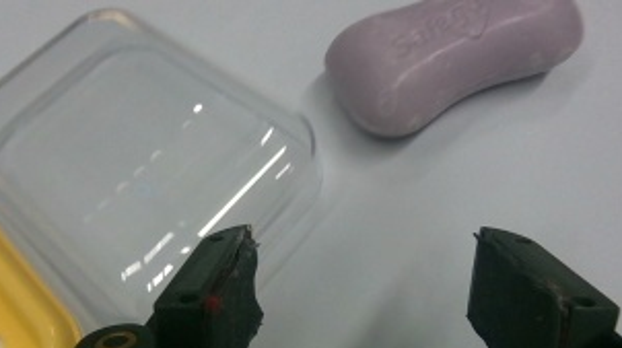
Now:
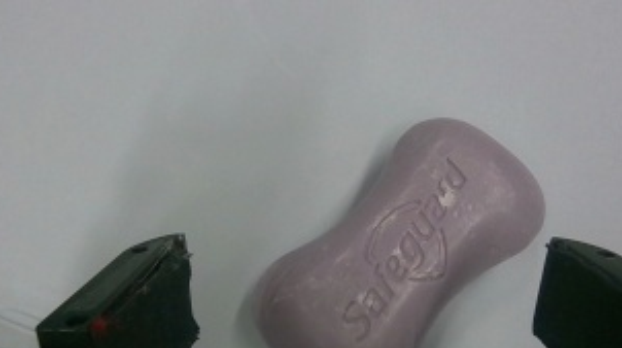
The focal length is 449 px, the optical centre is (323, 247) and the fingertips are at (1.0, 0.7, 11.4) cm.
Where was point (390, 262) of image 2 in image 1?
[440, 19]
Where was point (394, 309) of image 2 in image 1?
[435, 53]
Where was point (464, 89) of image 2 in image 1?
out of view
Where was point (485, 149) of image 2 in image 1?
out of view
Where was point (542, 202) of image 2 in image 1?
[581, 23]
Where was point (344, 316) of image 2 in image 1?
[394, 42]
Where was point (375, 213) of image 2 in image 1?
out of view
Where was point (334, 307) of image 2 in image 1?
[388, 35]
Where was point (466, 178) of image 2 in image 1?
out of view
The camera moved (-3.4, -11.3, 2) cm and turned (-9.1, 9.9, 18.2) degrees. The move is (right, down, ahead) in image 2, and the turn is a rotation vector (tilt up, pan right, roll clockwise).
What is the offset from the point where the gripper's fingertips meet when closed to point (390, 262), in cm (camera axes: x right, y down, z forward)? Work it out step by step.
In image 1: (440, 19)
Lens distortion: small
Corrected for the turn = (440, 19) rotated by (9.1, -9.9, -18.2) degrees = (274, -90)
Shift in y = -90 - 262 = -352 px
Pixels from centre = -90 - 247 = -337 px
Depth = (focal length * move down - pixels from centre * move ahead) / shift = (449 * (-11.3) - (-337) * 2) / (-352) = (-5073.7 - (-674)) / (-352) = -4399.7 / (-352) = 12.5 cm
Right of the camera = (x - centre x) * depth / focal length = (390 - 323) * 12.5 / 449 = 1.9 cm
Down from the camera = (y - centre y) * depth / focal length = (262 - 247) * 12.5 / 449 = 0.4 cm
Offset = (right, down, depth) - fingertips = (1.9, 0.4, 12.5) - (1.0, 0.7, 11.4) = (0.9, -0.3, 1.1) cm
Would the fingertips close on that exact spot? maybe
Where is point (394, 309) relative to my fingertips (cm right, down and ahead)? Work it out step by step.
In image 1: (435, 53)
Lens distortion: small
Corrected for the turn = (435, 53) rotated by (9.1, -9.9, -18.2) degrees = (281, -49)
Shift in y = -49 - 309 = -358 px
Pixels from centre = -49 - 247 = -296 px
Depth = (focal length * move down - pixels from centre * move ahead) / shift = (449 * (-11.3) - (-296) * 2) / (-358) = (-5073.7 - (-592)) / (-358) = -4481.7 / (-358) = 12.5 cm
Right of the camera = (x - centre x) * depth / focal length = (394 - 323) * 12.5 / 449 = 2.0 cm
Down from the camera = (y - centre y) * depth / focal length = (309 - 247) * 12.5 / 449 = 1.7 cm
Offset = (right, down, depth) - fingertips = (2.0, 1.7, 12.5) - (1.0, 0.7, 11.4) = (1.0, 1.0, 1.1) cm
Would the fingertips close on that exact spot? maybe
